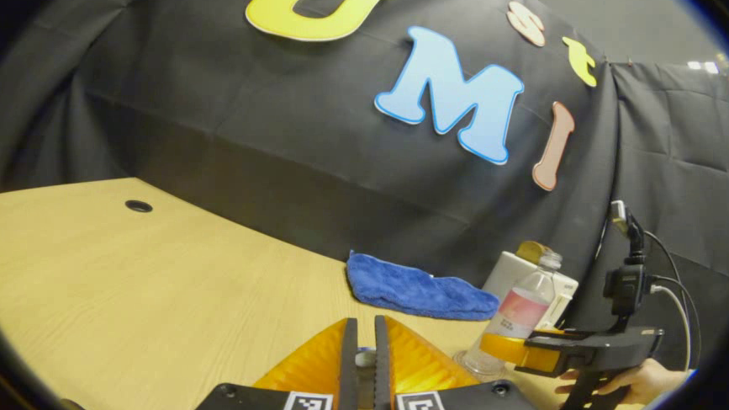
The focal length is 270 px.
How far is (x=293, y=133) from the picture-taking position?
0.56 meters

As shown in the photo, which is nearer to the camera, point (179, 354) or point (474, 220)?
point (179, 354)

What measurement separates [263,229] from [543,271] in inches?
21.48

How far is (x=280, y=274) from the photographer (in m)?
0.42

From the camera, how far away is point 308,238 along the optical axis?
0.59 metres

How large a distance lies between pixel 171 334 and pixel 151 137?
1.946 ft

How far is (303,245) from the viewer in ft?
1.94

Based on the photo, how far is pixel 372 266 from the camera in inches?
21.24

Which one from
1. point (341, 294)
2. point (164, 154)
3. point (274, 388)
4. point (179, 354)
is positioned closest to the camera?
point (274, 388)

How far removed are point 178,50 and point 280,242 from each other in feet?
2.10

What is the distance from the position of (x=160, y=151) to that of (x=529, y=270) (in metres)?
0.94

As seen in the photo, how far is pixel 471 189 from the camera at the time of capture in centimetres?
63.4

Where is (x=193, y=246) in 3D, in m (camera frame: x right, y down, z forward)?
(-0.280, 0.076, 0.373)

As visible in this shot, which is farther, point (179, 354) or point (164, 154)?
point (164, 154)

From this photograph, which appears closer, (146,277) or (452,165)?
(146,277)

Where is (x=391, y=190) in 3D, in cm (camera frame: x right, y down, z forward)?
(6.1, -3.7, 60.7)

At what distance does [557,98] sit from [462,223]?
60.4cm

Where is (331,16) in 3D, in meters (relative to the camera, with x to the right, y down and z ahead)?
(-0.084, -0.557, 0.533)

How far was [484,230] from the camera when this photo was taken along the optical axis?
2.135 ft

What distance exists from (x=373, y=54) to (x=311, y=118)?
249mm

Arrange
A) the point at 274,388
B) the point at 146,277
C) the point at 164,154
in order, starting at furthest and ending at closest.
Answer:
the point at 164,154, the point at 146,277, the point at 274,388

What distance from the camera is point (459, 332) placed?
40.2 centimetres

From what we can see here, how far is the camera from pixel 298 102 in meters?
0.56
